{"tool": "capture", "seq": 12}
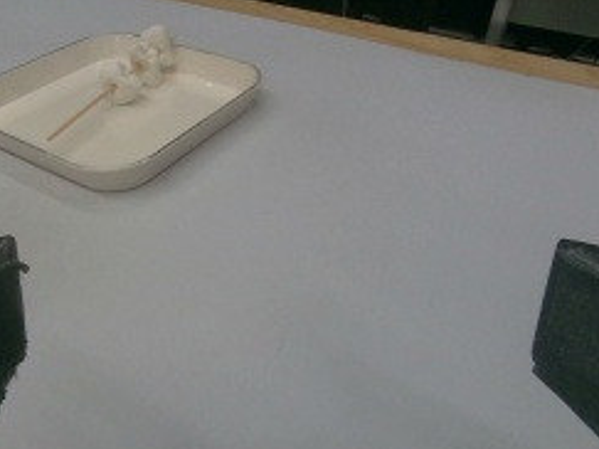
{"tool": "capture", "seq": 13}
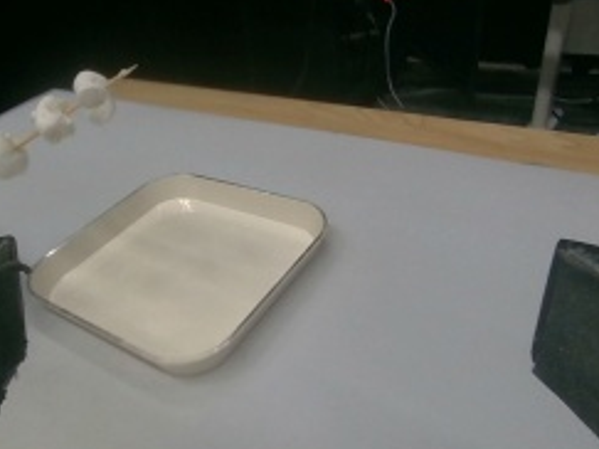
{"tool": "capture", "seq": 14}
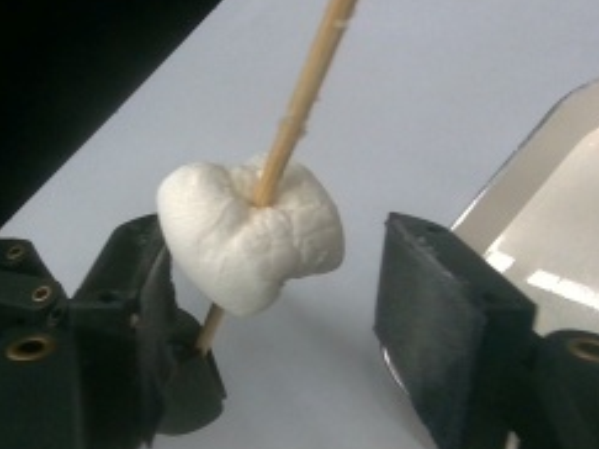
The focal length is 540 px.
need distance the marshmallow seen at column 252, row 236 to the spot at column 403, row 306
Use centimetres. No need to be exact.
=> Best guess: 3 cm.
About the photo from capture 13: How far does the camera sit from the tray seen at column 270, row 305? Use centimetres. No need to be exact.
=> 29 cm or so.
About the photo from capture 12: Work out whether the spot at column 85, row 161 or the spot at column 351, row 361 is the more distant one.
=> It would be the spot at column 85, row 161.
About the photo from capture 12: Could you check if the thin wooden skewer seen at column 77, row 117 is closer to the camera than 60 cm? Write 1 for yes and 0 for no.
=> 1
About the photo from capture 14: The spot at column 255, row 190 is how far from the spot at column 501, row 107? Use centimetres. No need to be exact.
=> I get 21 cm.
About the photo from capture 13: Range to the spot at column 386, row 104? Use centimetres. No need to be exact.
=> The camera is 191 cm from the spot at column 386, row 104.
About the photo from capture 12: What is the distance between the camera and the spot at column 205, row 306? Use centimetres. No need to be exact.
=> 21 cm.
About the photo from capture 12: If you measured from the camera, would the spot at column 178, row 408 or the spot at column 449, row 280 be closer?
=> Going with the spot at column 178, row 408.
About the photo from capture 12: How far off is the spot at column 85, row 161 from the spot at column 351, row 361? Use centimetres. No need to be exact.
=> About 18 cm apart.
